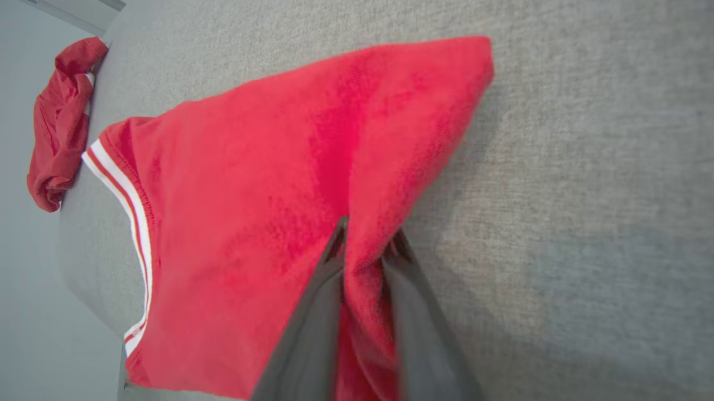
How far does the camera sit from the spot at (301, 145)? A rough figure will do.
103 mm.
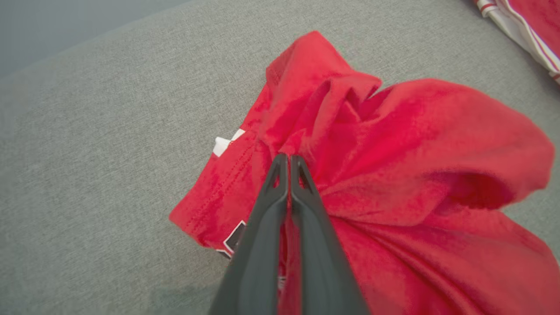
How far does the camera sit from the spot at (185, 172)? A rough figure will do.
152 mm.
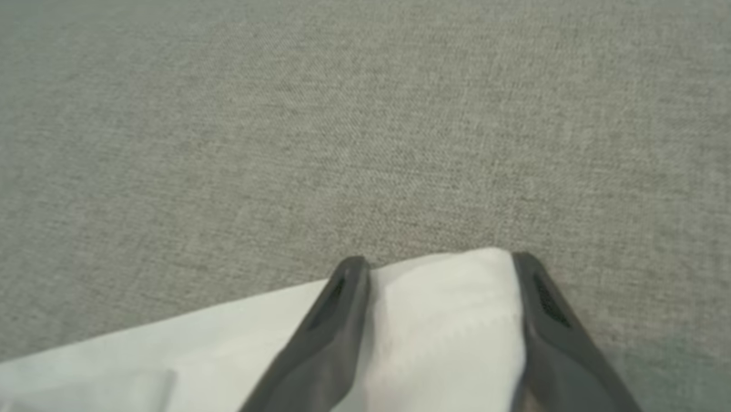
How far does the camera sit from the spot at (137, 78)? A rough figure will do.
158 mm.
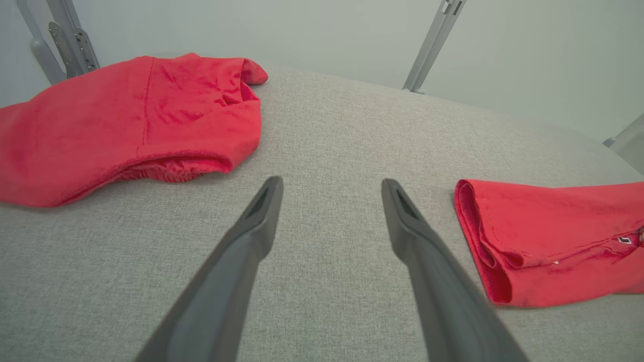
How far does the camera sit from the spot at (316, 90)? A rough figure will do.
385 mm.
